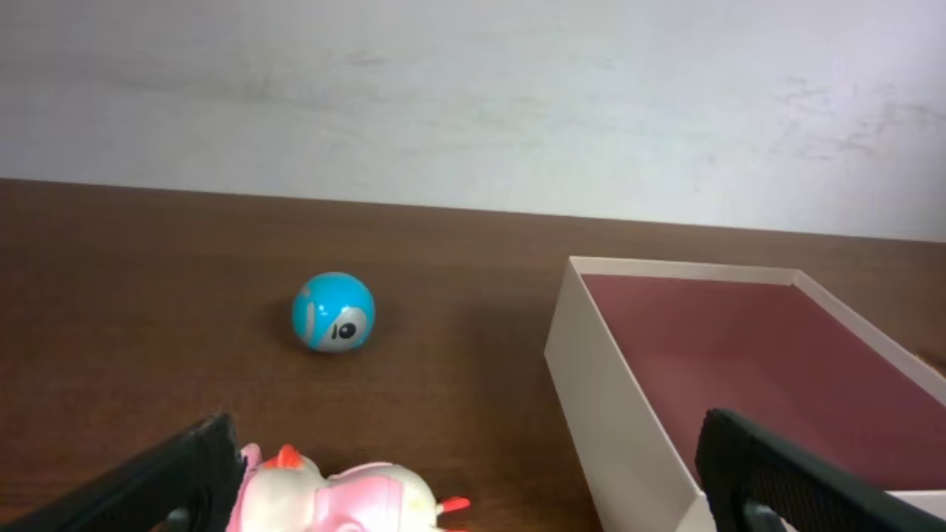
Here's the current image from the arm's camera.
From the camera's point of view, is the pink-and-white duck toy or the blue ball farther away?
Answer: blue ball
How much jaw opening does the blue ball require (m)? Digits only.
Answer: 0.056
